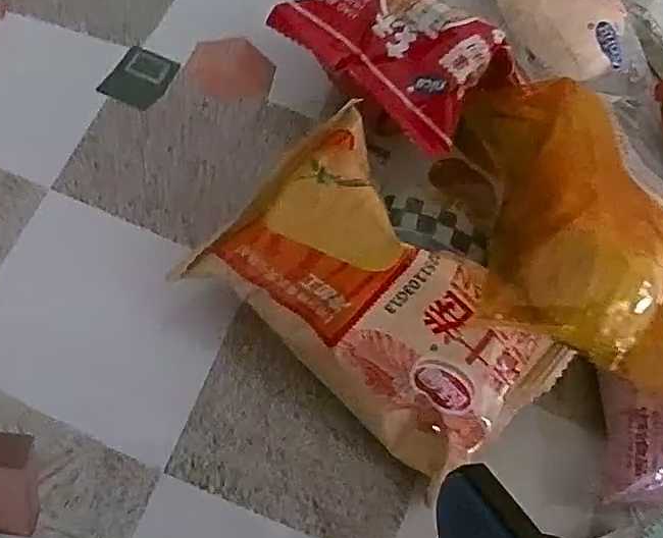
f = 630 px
1. Please tell me the depth of point x=466, y=15 as seen from the camera. Round it. Don't use digits.
nineteen centimetres
2. Could you check which is nearer to the camera, point x=334, y=259 or point x=380, y=187?
point x=334, y=259
3. From the camera, how far is point x=194, y=158? Round it. Don't use digits.
nineteen centimetres
4. How far off is point x=136, y=330 from whoever took this picture? Round it. Don't use digits.
seventeen centimetres
